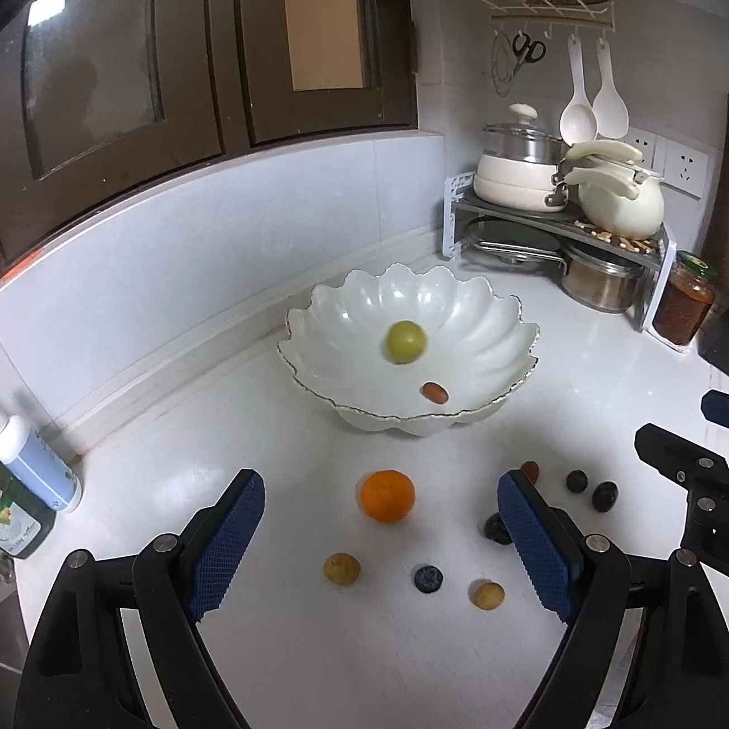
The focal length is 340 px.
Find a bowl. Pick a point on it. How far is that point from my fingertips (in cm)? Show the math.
Where the fingertips would meet: at (380, 470), depth ≈ 13.1 cm
Bowl: at (328, 313), depth ≈ 43.0 cm
Ahead = object depth - fingertip depth = 43.0 - 13.1 = 29.9 cm
Right of the fingertips ≈ -6.7 cm
Down from the fingertips ≈ -12.0 cm
Straight-line distance = sqrt(ahead^2 + right^2 + down^2) = sqrt(29.9^2 + (-6.7)^2 + (-12.0)^2) = 32.9 cm
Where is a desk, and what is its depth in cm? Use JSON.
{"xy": [250, 425], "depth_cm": 36.2}
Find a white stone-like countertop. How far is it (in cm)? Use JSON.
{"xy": [328, 644], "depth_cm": 19.8}
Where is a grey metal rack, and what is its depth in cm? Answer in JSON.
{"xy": [563, 224], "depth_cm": 45.9}
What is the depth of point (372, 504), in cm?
26.0
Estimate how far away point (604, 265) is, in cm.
43.2
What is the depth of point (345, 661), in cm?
18.8
